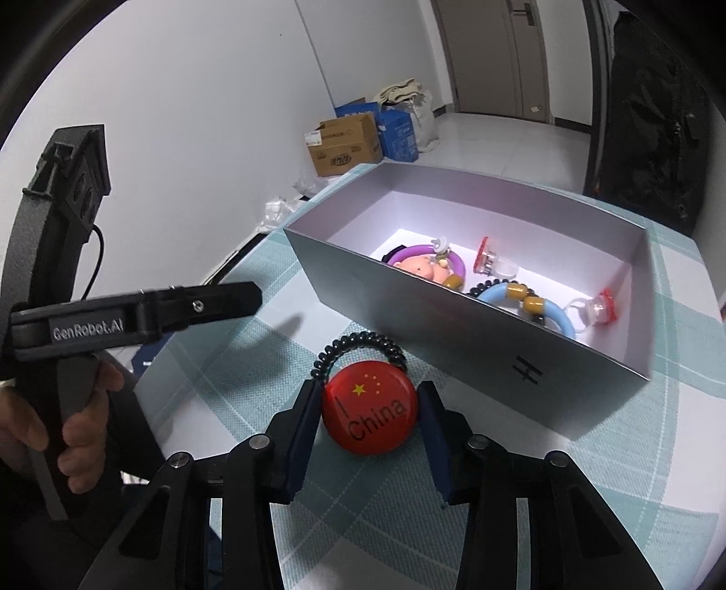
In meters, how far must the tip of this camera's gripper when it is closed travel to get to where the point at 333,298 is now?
0.065

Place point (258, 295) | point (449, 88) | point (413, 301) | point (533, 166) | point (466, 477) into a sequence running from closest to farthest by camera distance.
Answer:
point (466, 477) < point (413, 301) < point (258, 295) < point (533, 166) < point (449, 88)

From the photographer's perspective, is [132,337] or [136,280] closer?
[132,337]

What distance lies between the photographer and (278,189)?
1.036 m

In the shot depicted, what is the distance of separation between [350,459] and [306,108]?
1.313 m

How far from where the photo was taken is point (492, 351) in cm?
9.6

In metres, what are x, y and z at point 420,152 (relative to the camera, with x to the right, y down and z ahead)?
(0.280, -0.900, 1.351)

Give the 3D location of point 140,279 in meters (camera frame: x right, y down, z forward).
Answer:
(-0.771, -0.120, 0.703)

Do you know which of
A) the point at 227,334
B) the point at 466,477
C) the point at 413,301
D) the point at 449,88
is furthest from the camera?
the point at 449,88

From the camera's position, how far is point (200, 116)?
644 millimetres

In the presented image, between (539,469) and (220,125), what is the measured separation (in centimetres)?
113.6

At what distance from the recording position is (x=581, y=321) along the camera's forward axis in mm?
130

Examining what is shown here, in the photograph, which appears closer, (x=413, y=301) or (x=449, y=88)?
(x=413, y=301)

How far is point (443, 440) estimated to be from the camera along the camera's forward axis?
0.080m

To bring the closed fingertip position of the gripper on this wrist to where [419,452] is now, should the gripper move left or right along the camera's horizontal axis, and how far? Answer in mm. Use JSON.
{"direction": "right", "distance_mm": 21}

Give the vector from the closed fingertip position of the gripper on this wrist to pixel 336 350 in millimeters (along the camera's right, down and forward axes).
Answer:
(-20, -17, 26)

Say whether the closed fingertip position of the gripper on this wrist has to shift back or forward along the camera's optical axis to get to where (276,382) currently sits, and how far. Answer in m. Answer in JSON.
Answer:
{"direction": "forward", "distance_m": 0.028}

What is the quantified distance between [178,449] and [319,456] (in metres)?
0.105

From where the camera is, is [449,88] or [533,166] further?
[449,88]

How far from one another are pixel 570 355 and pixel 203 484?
117 mm

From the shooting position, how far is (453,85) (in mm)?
1696

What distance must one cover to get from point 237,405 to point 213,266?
3.174 ft

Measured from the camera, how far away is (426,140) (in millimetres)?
1322

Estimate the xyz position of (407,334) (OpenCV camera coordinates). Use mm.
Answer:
(18, 10, 134)

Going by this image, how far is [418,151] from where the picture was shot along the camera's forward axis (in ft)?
4.256

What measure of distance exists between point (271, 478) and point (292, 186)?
4.025ft

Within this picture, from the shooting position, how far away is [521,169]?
41.96 inches
